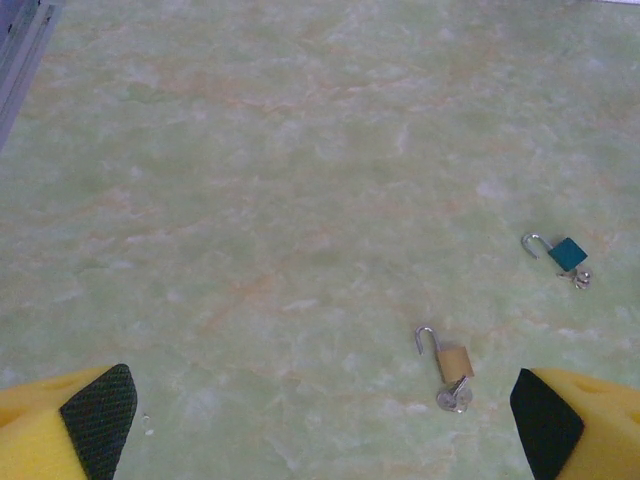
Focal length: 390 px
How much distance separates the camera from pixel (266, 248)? 355 millimeters.
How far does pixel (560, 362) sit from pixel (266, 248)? 271 millimeters.
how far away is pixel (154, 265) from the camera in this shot 342 millimeters.
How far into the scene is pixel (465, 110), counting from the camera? 433 millimeters.
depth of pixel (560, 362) 331 millimeters.
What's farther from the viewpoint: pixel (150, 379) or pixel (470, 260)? Pixel (470, 260).
